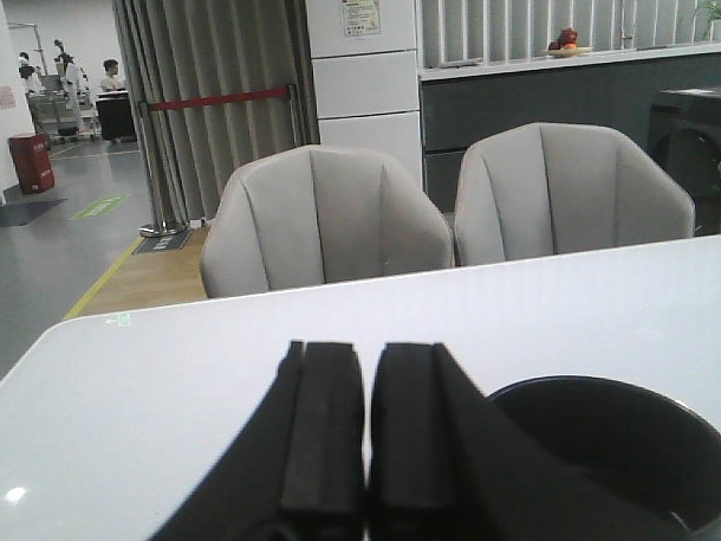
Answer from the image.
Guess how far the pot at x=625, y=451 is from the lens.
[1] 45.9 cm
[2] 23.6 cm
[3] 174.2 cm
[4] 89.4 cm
1
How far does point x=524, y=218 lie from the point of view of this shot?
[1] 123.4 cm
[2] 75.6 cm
1
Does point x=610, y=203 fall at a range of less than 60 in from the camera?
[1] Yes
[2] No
1
